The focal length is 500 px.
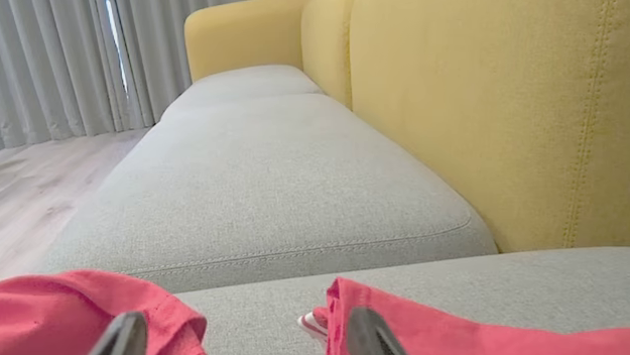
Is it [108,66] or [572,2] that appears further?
[108,66]

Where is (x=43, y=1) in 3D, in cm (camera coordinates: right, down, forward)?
(-176.9, -115.5, 330.5)

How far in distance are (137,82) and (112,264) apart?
3.223 metres

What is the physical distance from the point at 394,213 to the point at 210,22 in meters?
2.342

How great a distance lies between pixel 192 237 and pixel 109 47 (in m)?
3.270

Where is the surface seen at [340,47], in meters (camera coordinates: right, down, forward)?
(0.068, -0.380, 1.641)

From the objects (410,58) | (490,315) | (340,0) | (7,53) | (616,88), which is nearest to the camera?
(490,315)

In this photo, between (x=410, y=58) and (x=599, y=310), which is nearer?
(x=599, y=310)

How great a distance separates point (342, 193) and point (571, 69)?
0.829ft

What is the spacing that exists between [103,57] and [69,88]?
12.86 inches

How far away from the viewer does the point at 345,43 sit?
159.7cm

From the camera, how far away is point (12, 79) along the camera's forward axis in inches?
131.90

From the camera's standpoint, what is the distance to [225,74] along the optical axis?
8.147 feet

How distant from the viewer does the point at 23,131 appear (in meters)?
3.454

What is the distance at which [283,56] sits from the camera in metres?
2.704

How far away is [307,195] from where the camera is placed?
2.040 feet

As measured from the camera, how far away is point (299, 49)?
8.844ft

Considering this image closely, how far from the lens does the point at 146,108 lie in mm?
3545

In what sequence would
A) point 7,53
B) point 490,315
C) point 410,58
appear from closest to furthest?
1. point 490,315
2. point 410,58
3. point 7,53

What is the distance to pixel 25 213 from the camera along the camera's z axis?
6.234ft

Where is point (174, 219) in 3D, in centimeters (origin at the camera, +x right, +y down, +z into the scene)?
(-17.0, 4.9, 59.3)

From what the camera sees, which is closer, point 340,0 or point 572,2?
point 572,2

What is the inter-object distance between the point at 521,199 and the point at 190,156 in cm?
50.5
